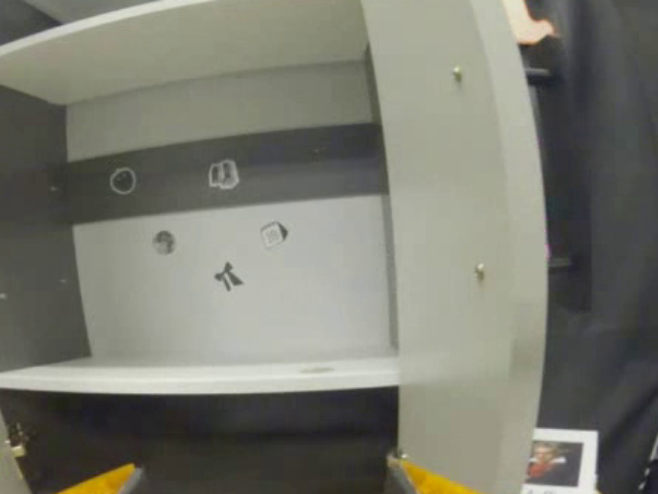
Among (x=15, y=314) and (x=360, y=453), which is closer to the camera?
(x=15, y=314)

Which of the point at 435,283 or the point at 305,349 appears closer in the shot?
the point at 435,283

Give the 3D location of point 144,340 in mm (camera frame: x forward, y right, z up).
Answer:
(686, -287, -164)

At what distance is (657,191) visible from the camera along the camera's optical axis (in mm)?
895

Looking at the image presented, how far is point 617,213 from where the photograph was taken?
908 mm

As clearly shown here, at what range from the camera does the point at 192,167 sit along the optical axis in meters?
0.660

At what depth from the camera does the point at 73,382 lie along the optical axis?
43.8cm

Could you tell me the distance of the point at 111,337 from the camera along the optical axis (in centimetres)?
68.7

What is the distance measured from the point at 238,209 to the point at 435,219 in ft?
1.418

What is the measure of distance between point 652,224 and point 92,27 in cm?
111.3

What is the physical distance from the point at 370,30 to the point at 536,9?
0.779 m

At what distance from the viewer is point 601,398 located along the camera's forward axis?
942mm

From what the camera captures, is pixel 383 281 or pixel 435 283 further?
pixel 383 281

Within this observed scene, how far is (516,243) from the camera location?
0.163 m

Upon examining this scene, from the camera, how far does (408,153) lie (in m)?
0.332

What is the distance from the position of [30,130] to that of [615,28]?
1252 mm

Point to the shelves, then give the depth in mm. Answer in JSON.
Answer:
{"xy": [201, 376], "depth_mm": 487}

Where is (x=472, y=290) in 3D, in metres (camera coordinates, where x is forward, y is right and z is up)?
(0.215, 0.068, -0.022)
